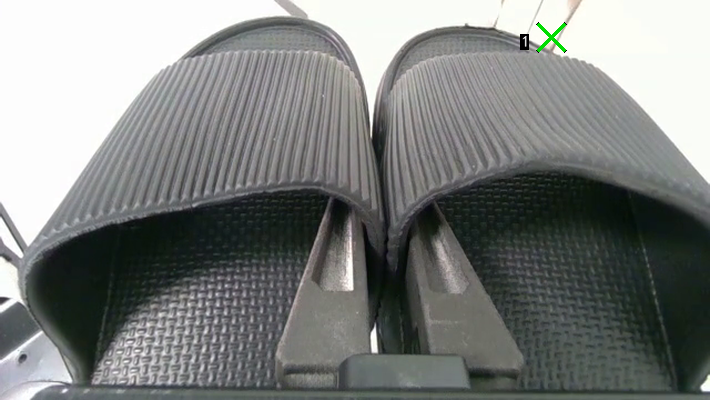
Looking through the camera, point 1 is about 0.380 metres away.
